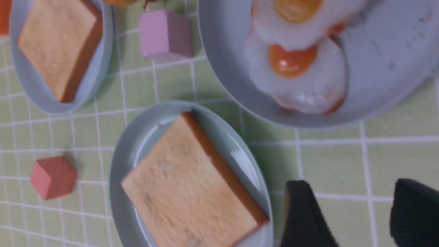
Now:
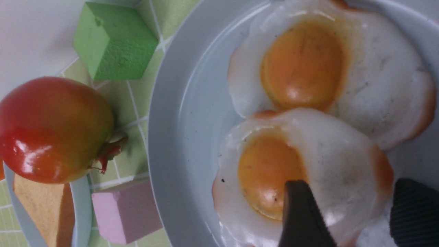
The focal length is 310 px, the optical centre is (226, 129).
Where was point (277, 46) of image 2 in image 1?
out of view
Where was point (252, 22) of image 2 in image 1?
out of view
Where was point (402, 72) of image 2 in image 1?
out of view
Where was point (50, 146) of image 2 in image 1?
out of view
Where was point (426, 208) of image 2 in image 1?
on the gripper
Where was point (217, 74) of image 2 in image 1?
out of view
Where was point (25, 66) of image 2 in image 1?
out of view
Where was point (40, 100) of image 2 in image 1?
out of view
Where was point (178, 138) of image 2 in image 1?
out of view
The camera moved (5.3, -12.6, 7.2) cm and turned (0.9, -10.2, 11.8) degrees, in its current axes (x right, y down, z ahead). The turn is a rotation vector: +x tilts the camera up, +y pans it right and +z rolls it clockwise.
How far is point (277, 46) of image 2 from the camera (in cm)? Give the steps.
Match in image 1: out of view, so can't triangulate
Estimated depth ≈ 14.0 cm
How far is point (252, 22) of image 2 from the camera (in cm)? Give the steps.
Match in image 1: out of view, so can't triangulate
Estimated depth ≈ 15.0 cm
